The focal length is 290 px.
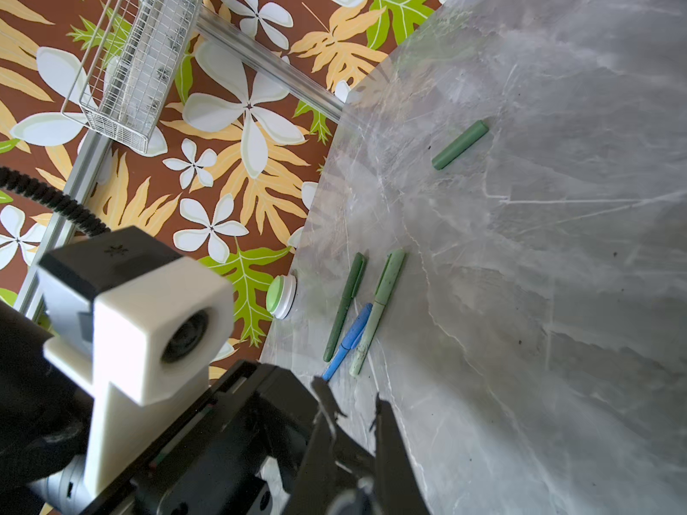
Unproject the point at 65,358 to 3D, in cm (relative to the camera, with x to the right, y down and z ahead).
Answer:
(-8.7, 3.0, 9.3)

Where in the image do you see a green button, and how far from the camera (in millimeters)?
(281, 296), 567 millimeters

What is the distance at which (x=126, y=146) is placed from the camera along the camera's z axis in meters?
0.57

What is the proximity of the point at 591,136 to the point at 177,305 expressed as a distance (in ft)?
0.79

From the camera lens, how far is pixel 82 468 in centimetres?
14.0

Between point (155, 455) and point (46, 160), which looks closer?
point (155, 455)

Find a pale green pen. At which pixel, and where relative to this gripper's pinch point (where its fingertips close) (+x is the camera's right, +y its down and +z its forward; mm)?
(378,312), offset (37, 5, 213)

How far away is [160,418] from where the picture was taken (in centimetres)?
11.6

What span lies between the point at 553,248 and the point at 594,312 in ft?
0.14

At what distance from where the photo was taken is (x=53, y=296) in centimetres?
8.6

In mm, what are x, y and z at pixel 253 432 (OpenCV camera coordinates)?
(-44, 81, 144)

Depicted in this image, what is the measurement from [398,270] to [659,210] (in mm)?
194

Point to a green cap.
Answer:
(461,145)

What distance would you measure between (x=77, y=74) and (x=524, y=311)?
0.77 meters

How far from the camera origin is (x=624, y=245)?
15.0cm

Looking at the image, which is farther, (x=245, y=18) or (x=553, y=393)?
(x=245, y=18)

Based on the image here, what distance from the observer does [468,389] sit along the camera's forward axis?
0.20 meters

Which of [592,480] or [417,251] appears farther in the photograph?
[417,251]

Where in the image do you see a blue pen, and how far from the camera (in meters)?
(349, 341), 0.335 meters

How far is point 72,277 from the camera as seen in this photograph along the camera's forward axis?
8.1 cm

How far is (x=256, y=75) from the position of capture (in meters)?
0.67
